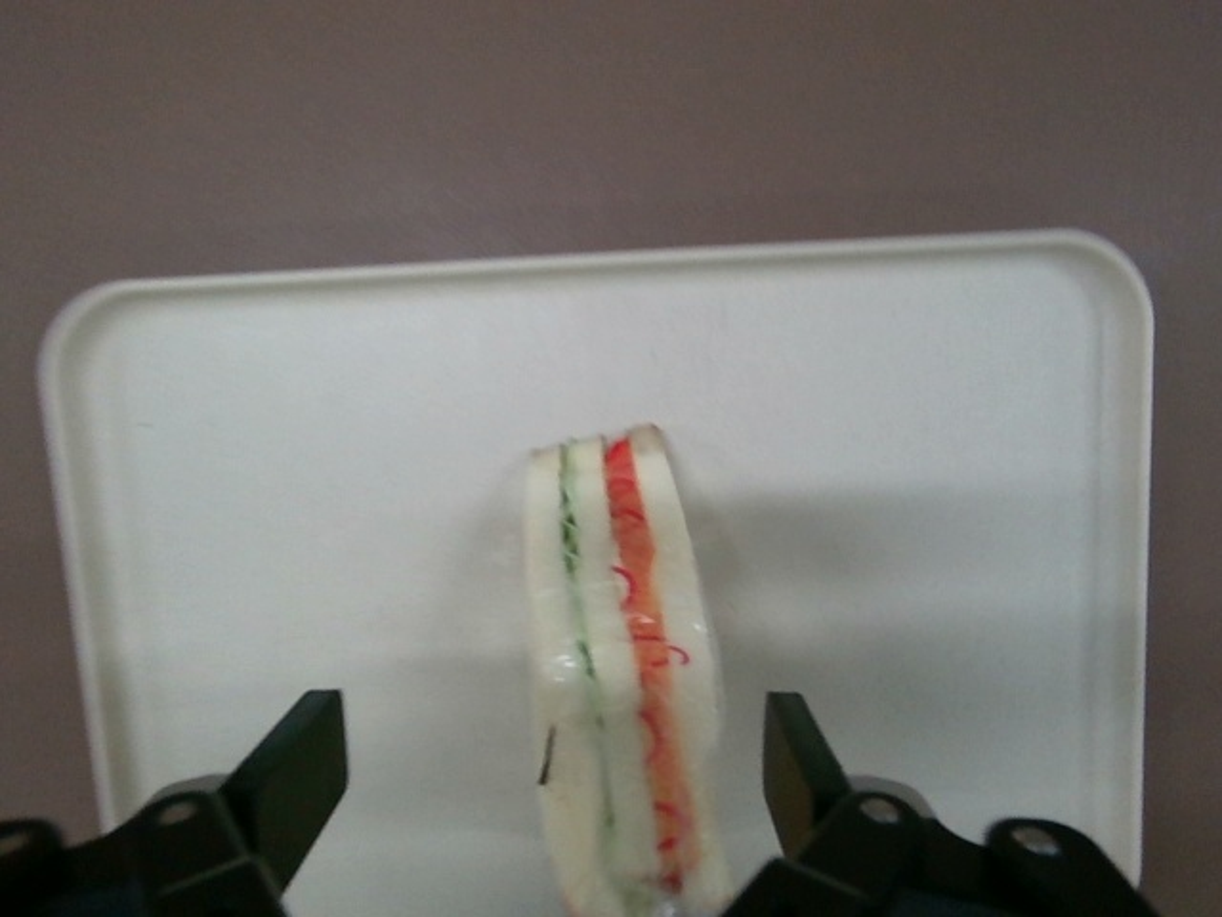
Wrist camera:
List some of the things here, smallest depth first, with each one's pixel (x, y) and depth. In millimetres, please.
1. wrapped sandwich: [627, 686]; 200 mm
2. white tray: [913, 474]; 267 mm

